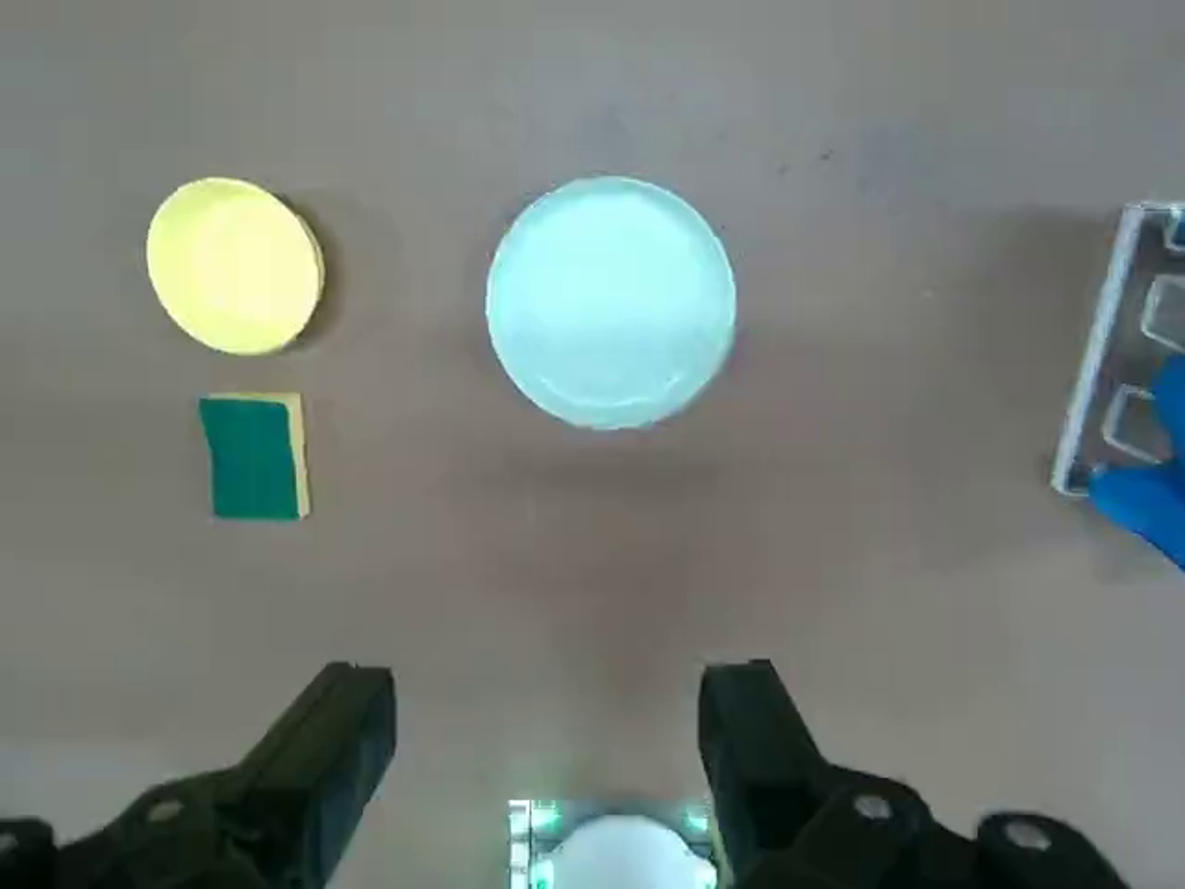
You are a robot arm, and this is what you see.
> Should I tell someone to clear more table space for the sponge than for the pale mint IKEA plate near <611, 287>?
no
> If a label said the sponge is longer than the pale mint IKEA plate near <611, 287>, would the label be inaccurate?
yes
